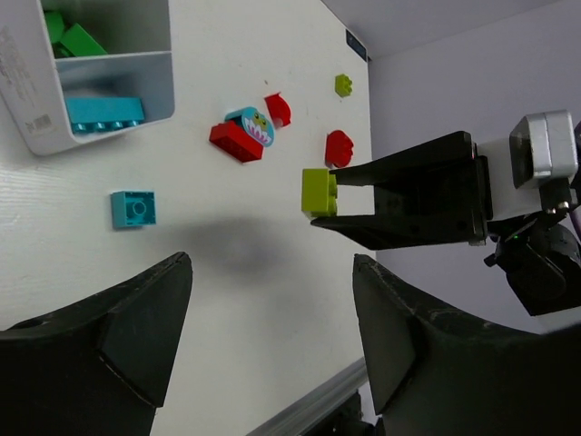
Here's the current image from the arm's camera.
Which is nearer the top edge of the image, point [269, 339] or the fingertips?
The fingertips are nearer the top of the image than point [269, 339].
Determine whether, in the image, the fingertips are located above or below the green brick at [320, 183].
The fingertips appear below the green brick at [320, 183] in the image.
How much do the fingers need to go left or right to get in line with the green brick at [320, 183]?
Probably 0.031 metres to the right.
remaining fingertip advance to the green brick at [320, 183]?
0.102 metres ahead.
